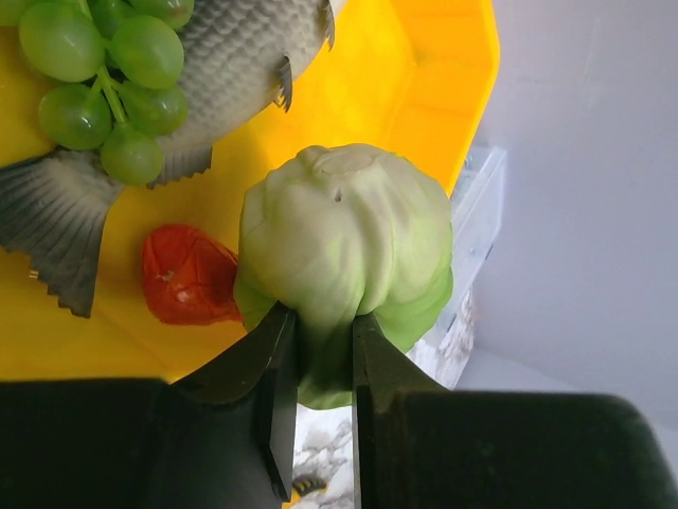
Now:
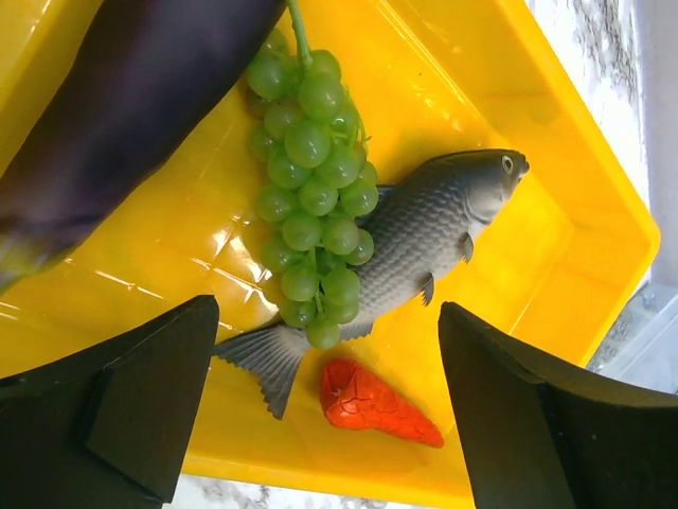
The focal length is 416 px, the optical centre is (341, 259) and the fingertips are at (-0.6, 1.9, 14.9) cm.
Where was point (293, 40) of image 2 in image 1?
out of view
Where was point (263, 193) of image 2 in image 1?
out of view
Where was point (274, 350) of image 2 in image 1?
[50, 205]
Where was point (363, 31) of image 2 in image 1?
out of view
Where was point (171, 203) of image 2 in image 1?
out of view
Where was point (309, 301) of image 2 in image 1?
[94, 93]
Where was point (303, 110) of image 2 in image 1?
out of view
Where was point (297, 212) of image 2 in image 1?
out of view
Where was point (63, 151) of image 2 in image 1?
out of view
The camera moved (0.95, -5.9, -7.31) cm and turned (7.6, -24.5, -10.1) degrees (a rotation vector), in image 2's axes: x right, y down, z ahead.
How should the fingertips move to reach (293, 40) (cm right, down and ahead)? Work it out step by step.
In image 1: out of view, so can't triangulate
Estimated depth ≈ 18.3 cm
Right of the camera = (x − centre x) × depth / focal length = (293 − 341) × 18.3 / 416 = -2.1 cm
Down from the camera = (y − centre y) × depth / focal length = (40 − 259) × 18.3 / 416 = -9.6 cm
From the fingertips = (right, down, depth) − fingertips = (-2.1, -9.6, 18.3) − (-0.6, 1.9, 14.9) = (-1.5, -11.5, 3.4) cm
Between the fingers? no
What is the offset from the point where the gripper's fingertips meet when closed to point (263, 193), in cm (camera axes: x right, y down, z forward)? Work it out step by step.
In image 1: out of view, so can't triangulate
Estimated depth ≈ 18.7 cm
Right of the camera = (x − centre x) × depth / focal length = (263 − 341) × 18.7 / 416 = -3.5 cm
Down from the camera = (y − centre y) × depth / focal length = (193 − 259) × 18.7 / 416 = -3.0 cm
From the fingertips = (right, down, depth) − fingertips = (-3.5, -3.0, 18.7) − (-0.6, 1.9, 14.9) = (-2.9, -4.9, 3.8) cm
Between the fingers? no
